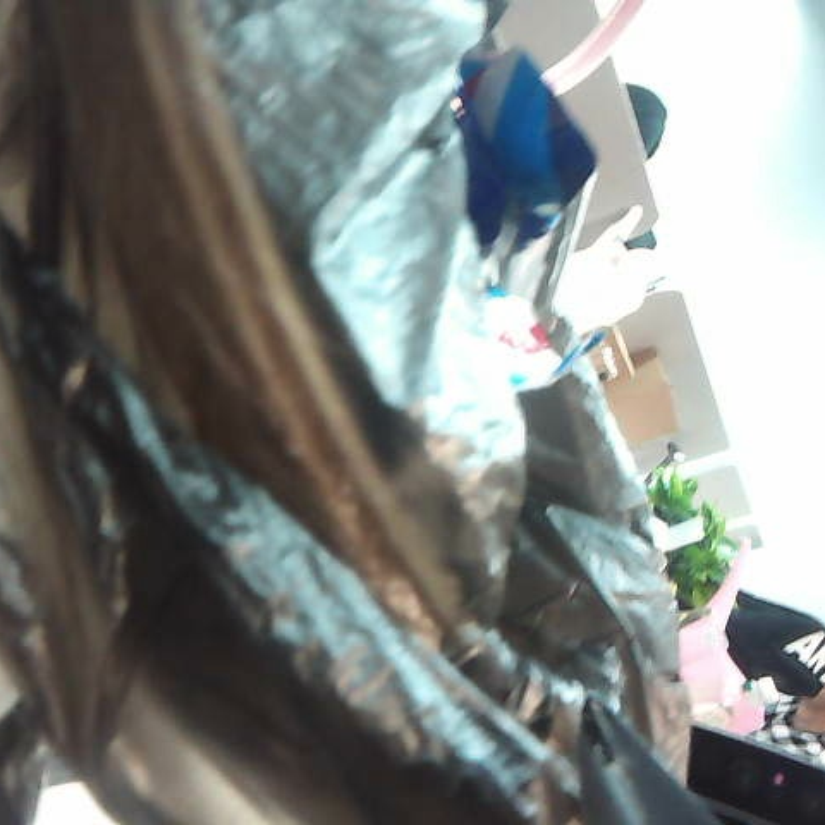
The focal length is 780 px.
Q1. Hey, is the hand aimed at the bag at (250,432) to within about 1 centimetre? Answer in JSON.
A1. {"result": false}

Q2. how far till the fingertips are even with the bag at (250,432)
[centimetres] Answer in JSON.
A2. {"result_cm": 2.1}

